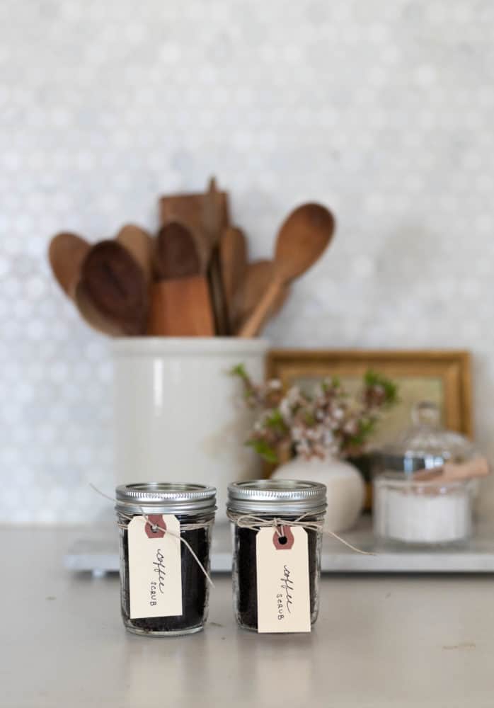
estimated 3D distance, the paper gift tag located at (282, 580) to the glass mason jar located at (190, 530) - 74 mm.
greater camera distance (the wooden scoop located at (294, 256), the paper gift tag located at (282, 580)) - The wooden scoop.
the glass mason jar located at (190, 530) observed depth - 902 mm.
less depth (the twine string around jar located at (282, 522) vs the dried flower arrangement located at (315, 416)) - The twine string around jar.
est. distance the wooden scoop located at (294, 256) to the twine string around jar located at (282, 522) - 402 mm.
